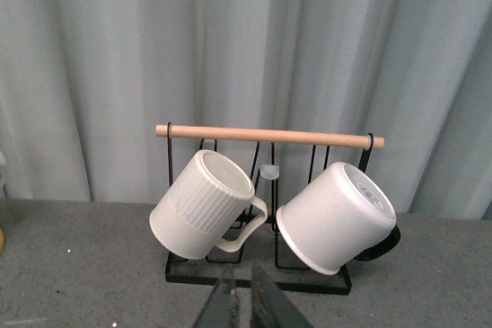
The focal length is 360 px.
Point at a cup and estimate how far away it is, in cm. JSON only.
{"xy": [211, 191], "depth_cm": 34.5}
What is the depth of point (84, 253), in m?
0.48
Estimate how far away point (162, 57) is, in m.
0.45
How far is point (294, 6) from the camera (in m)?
0.45
